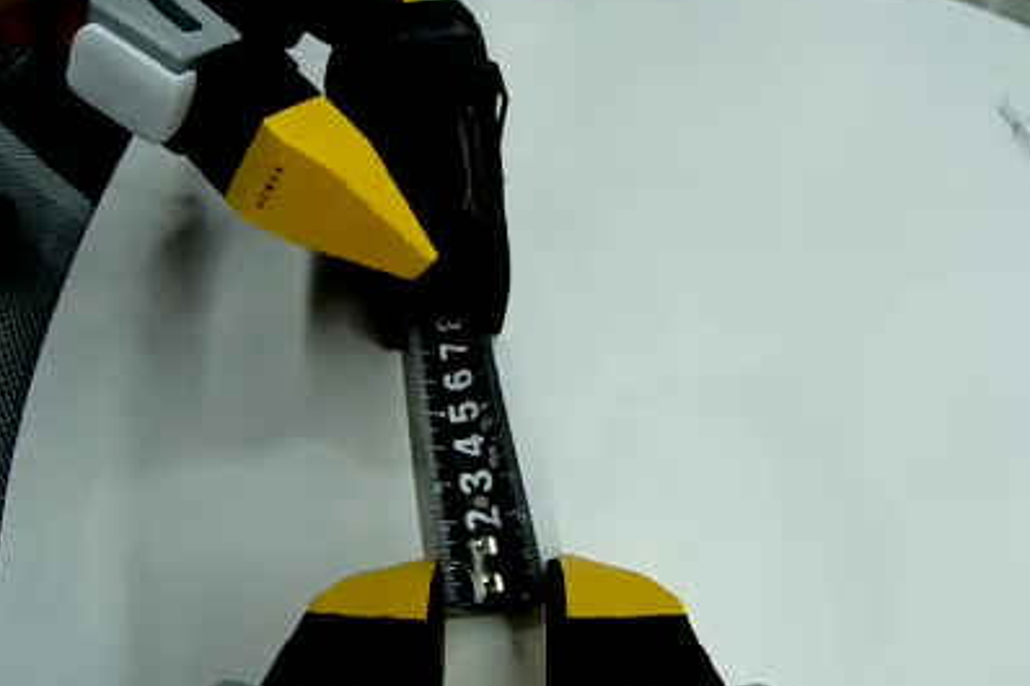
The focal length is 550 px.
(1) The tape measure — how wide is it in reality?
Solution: ~2.4cm.
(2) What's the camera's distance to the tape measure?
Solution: ~10.9cm.
